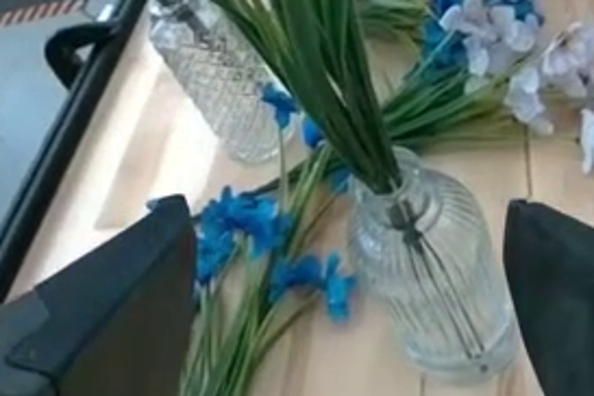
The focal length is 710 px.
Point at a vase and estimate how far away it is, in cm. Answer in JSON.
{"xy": [425, 264], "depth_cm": 29.2}
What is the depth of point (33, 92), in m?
2.473
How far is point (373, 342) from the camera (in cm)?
37.0
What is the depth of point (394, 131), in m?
0.441
